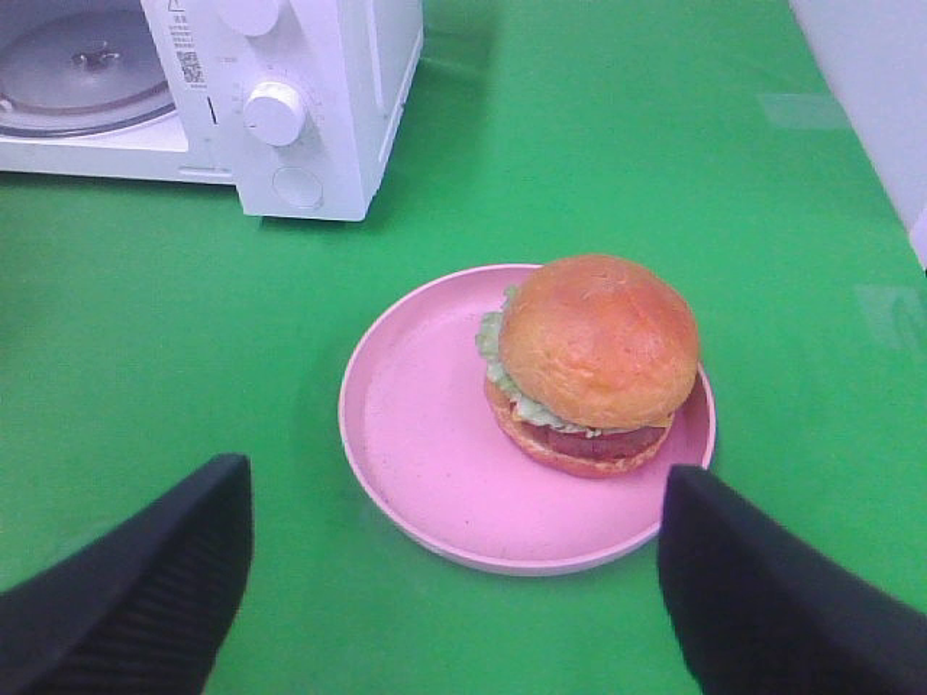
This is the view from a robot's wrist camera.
Measured across, the burger located at <590, 346> comes to 11 cm.
The distance between the camera and the pink plate located at <429, 455> comes out to 41 cm.
The camera is separated from the burger located at <590, 346> by 35 cm.
